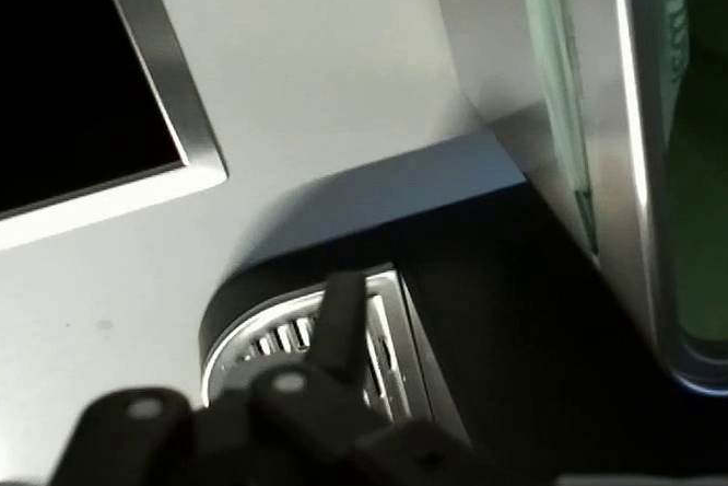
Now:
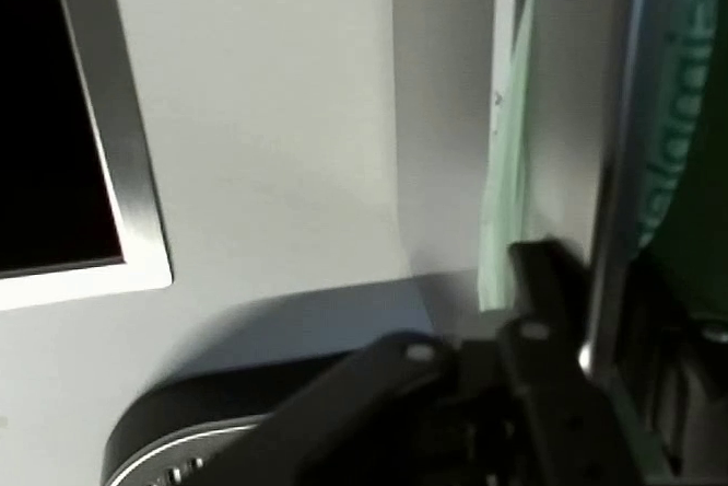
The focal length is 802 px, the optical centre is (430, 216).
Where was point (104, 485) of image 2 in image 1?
[203, 364]
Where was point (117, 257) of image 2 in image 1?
[177, 162]
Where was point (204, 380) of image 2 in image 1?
[277, 261]
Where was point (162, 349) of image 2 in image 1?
[231, 241]
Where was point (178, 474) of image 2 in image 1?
[264, 343]
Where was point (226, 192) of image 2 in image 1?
[260, 86]
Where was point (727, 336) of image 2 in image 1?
on the gripper
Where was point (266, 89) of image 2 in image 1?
out of view
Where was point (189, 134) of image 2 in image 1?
[217, 37]
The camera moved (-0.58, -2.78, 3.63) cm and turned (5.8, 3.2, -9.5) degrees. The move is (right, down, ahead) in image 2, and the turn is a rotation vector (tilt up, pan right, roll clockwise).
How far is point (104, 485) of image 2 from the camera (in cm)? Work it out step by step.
In image 1: (203, 364)
Lens distortion: small
With the camera's turn undone = (203, 364) rotated by (-5.8, -3.2, 9.5) degrees = (119, 408)
Parallax in y = 408 - 485 = -77 px
Pixels from centre = 408 - 216 = 192 px
Depth = (focal length * move down - pixels from centre * move ahead) / parallax = (802 * (-2.78) - 192 * 3.63) / (-77) = (-2229.56 - 696.96) / (-77) = -2926.52 / (-77) = 38.0 cm
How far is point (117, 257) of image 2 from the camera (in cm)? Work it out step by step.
In image 1: (177, 162)
Lens distortion: small
With the camera's turn undone = (177, 162) rotated by (-5.8, -3.2, 9.5) degrees = (134, 197)
Parallax in y = 197 - 257 = -60 px
Pixels from centre = 197 - 216 = -19 px
Depth = (focal length * move down - pixels from centre * move ahead) / parallax = (802 * (-2.78) - (-19) * 3.63) / (-60) = (-2229.56 - (-68.97)) / (-60) = -2160.59 / (-60) = 36.0 cm
